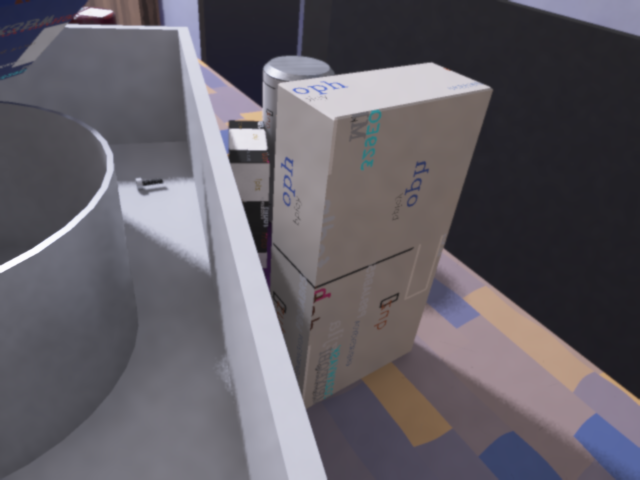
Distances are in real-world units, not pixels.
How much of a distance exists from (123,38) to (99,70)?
0.130 feet

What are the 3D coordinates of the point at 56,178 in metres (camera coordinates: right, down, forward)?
(-0.177, -0.041, 0.318)

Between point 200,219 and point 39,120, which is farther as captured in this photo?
point 200,219

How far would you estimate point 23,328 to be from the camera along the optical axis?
19.5 centimetres

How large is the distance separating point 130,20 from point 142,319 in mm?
1254

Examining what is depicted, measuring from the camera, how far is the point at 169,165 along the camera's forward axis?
480mm

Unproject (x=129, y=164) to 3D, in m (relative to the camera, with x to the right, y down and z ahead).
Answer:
(-0.191, -0.076, 0.474)

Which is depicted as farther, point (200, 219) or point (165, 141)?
point (165, 141)

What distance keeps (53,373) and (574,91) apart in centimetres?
58.0

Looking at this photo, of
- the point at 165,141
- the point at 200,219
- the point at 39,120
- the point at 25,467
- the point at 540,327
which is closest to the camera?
the point at 25,467

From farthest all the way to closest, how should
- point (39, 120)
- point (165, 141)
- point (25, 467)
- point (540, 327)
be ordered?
point (165, 141)
point (540, 327)
point (39, 120)
point (25, 467)

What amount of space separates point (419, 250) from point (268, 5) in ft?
8.74

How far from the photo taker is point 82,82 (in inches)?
18.11

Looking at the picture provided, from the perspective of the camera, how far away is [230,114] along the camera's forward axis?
1.981 feet

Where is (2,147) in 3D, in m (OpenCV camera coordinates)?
(-0.208, -0.061, 0.310)

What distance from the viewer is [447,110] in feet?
0.65

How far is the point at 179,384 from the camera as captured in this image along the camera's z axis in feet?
0.91

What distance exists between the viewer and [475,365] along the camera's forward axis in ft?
1.02

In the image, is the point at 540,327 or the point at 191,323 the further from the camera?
the point at 540,327

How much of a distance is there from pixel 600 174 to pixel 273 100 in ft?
1.35

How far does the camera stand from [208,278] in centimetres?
35.2

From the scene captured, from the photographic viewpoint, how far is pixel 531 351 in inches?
12.87

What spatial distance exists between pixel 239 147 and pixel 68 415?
190mm
